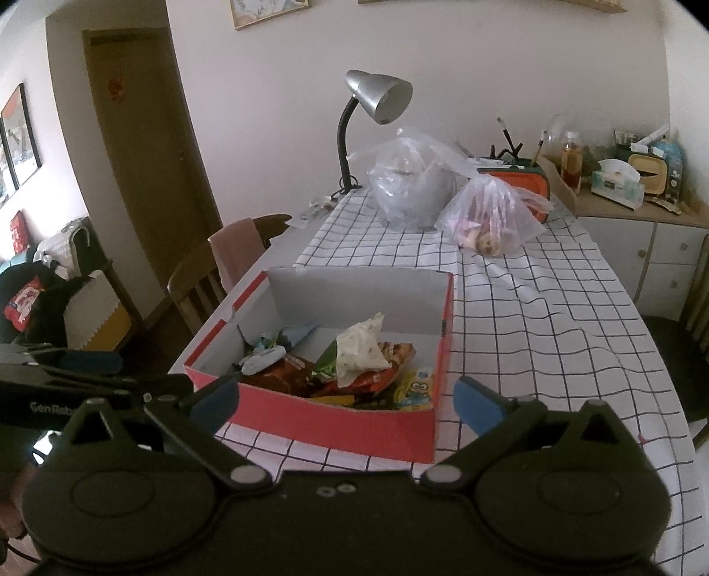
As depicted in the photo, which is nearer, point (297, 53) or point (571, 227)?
point (571, 227)

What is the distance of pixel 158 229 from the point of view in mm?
2159

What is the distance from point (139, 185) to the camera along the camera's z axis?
1940 mm

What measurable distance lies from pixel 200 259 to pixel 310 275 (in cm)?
54.0

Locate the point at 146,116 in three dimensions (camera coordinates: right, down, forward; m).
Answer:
(-1.573, -1.332, 1.912)

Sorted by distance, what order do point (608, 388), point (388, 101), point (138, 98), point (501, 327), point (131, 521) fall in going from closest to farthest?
point (131, 521), point (608, 388), point (501, 327), point (388, 101), point (138, 98)

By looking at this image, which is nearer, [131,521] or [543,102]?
[131,521]

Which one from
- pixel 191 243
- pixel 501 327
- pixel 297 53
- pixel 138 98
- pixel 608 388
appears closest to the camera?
pixel 608 388

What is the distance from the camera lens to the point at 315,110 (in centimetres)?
103.7

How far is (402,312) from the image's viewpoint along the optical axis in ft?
1.543

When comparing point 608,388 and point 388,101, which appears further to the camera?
point 388,101

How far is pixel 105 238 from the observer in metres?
1.655

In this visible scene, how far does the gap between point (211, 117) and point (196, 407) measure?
1.346 metres

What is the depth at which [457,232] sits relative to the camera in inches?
26.33

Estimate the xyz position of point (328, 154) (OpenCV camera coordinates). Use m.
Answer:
(-0.091, -0.479, 1.117)

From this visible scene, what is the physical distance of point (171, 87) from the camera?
2.063 m

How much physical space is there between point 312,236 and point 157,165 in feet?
6.679

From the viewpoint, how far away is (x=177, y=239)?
239.5cm

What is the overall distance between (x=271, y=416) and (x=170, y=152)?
8.745ft

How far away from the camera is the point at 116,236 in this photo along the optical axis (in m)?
1.746

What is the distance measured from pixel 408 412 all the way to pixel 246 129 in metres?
1.205

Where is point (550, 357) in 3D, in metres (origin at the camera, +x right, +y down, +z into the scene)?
(0.272, 0.093, 0.395)

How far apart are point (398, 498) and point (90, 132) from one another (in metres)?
2.424
